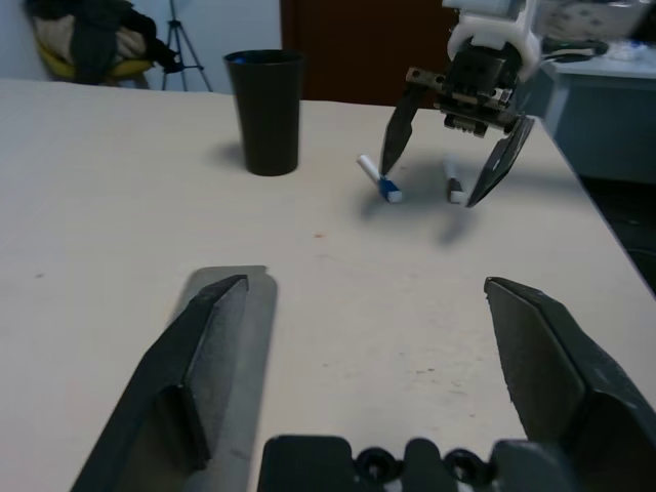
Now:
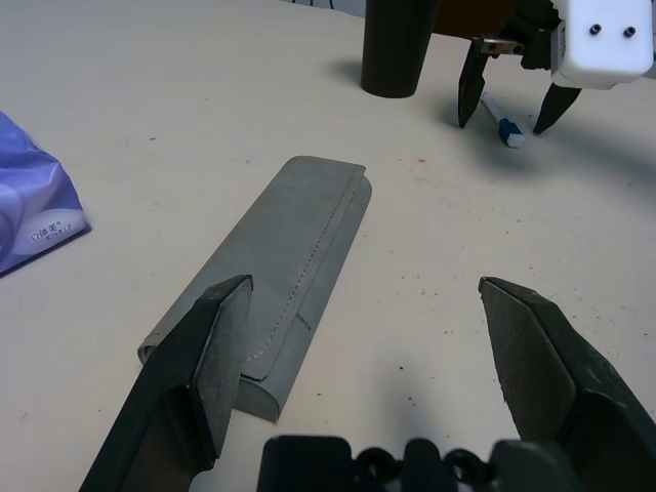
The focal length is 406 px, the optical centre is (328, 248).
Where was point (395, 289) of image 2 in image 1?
[322, 383]
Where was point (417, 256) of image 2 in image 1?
[336, 340]
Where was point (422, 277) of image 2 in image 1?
[345, 361]
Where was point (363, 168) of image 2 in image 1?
[264, 268]
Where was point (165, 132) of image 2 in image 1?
[49, 267]
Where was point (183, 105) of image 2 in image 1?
[65, 230]
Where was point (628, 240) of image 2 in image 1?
[510, 269]
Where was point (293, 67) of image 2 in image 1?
[176, 161]
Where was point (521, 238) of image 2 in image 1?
[423, 293]
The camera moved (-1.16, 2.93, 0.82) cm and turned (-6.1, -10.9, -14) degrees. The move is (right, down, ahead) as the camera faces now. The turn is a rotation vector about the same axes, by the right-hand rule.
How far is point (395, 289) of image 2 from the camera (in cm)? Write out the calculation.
Match in image 1: (322, 383)
Lens distortion: small
Without the rotation = (322, 383) rotated by (6.1, 10.9, 14) degrees = (371, 342)
Shift in y = 342 - 289 = 53 px
Pixels from centre = 342 - 248 = 94 px
Depth = (focal length * move down - pixels from centre * move ahead) / shift = (406 * 2.93 - 94 * 0.82) / 53 = (1189.58 - 77.08) / 53 = 1112.5 / 53 = 21.0 cm
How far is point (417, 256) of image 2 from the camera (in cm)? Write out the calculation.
Match in image 1: (336, 340)
Lens distortion: small
Without the rotation = (336, 340) rotated by (6.1, 10.9, 14) degrees = (395, 306)
Shift in y = 306 - 256 = 50 px
Pixels from centre = 306 - 248 = 58 px
Depth = (focal length * move down - pixels from centre * move ahead) / shift = (406 * 2.93 - 58 * 0.82) / 50 = (1189.58 - 47.56) / 50 = 1142.02 / 50 = 22.8 cm
